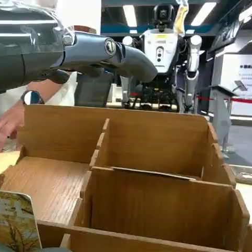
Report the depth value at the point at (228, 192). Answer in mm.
177 mm, roughly.
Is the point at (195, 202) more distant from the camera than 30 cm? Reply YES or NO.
NO
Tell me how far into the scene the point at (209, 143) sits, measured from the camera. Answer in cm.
Depth: 23.6 cm.
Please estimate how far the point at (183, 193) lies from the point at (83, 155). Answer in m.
My estimate is 0.115 m.
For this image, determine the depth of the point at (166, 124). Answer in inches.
Roughly 9.5 in from the viewpoint.
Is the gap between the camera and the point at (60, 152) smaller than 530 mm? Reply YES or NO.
YES
